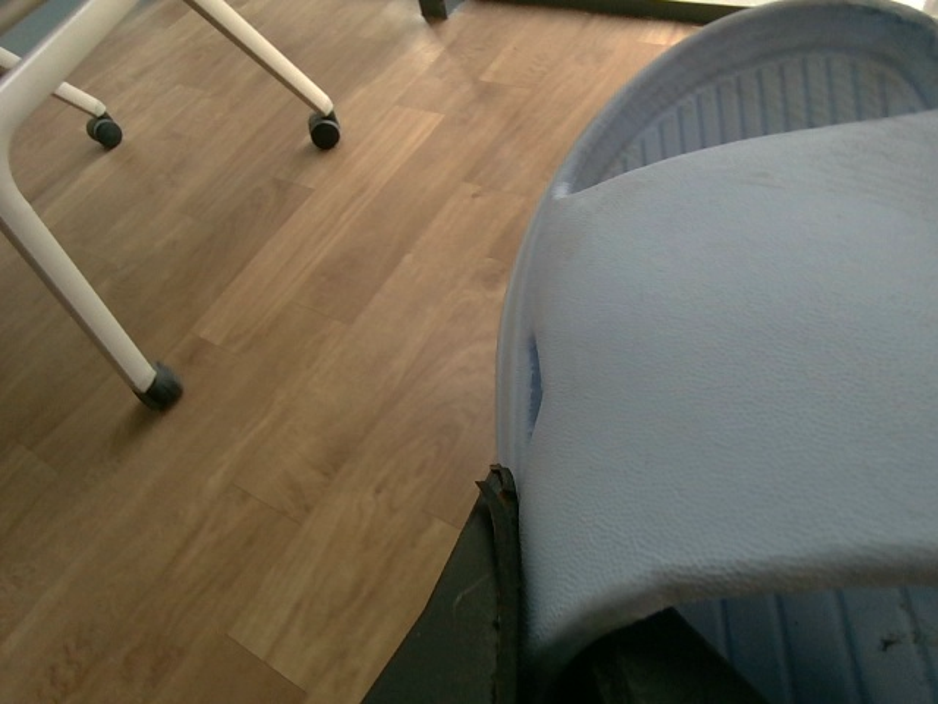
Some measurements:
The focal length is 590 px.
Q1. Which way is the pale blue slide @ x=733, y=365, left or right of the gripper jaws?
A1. right

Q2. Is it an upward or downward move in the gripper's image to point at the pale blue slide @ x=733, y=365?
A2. up

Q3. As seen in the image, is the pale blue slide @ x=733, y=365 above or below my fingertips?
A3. above

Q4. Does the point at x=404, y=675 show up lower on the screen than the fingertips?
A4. yes

